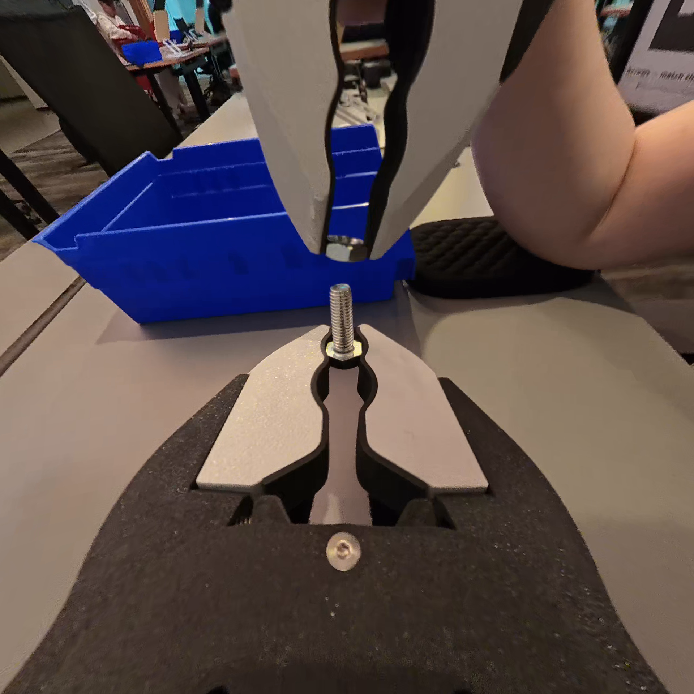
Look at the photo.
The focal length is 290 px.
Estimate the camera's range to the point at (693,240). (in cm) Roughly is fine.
22

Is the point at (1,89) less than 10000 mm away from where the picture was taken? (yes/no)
Yes.

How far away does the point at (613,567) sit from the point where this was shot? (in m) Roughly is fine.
0.15

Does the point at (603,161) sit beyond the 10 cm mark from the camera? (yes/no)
Yes.

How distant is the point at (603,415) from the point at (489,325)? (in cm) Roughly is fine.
10

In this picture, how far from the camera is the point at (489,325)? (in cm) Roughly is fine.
26

